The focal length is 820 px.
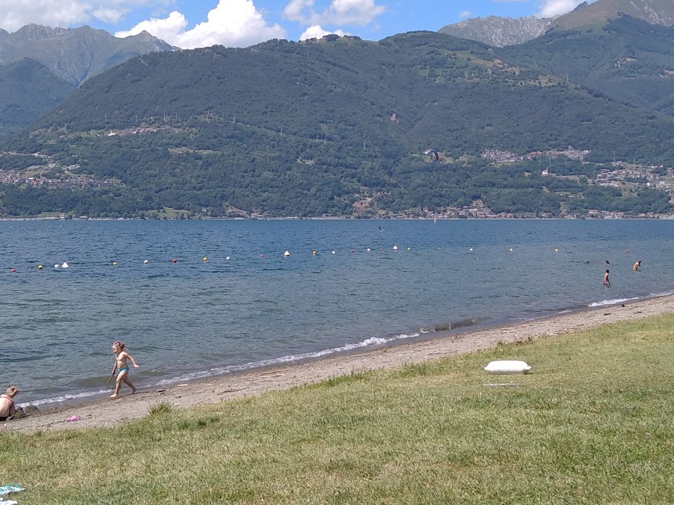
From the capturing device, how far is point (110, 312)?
46.7m

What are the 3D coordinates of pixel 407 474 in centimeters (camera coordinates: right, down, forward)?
(90, 277, 1056)

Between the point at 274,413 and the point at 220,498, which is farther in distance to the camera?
the point at 274,413

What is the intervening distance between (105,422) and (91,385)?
8222mm

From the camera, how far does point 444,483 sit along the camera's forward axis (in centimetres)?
1007

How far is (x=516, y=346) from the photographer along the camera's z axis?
25.4 m

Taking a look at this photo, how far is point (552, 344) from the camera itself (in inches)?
982

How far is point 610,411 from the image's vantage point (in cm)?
1324

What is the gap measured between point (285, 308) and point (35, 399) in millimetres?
22891

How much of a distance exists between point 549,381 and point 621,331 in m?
10.9

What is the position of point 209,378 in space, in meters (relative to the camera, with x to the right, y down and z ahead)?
(-4.20, 4.16, 27.98)

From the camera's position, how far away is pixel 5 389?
2694cm

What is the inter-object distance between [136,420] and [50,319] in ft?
91.4

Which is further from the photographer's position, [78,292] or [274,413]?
[78,292]

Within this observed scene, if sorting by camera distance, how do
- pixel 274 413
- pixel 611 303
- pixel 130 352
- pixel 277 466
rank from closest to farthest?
pixel 277 466, pixel 274 413, pixel 130 352, pixel 611 303

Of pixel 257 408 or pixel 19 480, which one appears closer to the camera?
pixel 19 480

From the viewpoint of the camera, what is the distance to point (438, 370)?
21038 mm

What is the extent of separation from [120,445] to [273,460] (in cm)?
391

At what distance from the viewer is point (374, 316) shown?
44.4 meters

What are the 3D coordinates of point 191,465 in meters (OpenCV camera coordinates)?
(-2.05, 3.01, 12.10)

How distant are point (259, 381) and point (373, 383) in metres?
6.44

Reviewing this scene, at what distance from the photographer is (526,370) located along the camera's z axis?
62.2 feet

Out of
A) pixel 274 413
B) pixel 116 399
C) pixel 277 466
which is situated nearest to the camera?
pixel 277 466
